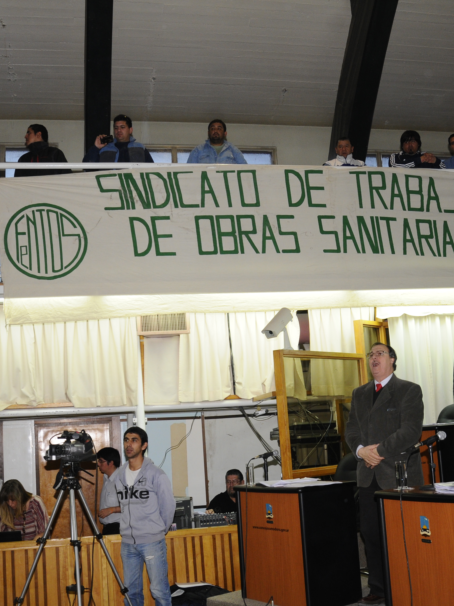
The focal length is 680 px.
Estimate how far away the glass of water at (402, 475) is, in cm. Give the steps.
Edge pixels: (399, 461), (402, 490)
Actual size parallel to the image plane ≈ 15.8 cm
Apparent size = √((402 - 399)² + (490 - 461)²) = 29 px
Distance = focal length × actual size / apparent size = 680 × 15.8 / 29 = 370.5 cm
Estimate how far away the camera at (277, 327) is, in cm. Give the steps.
Edge pixels: (284, 307), (284, 349)
Actual size parallel to the image plane ≈ 34.5 cm
Apparent size = 349 - 307 = 42 px
Distance = focal length × actual size / apparent size = 680 × 34.5 / 42 = 558.6 cm
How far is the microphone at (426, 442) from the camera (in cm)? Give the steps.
Edge pixels: (408, 448), (445, 433)
Actual size parallel to the image plane ≈ 20.8 cm
Apparent size = √((445 - 408)² + (448 - 433)²) = 40 px
Distance = focal length × actual size / apparent size = 680 × 20.8 / 40 = 353.6 cm
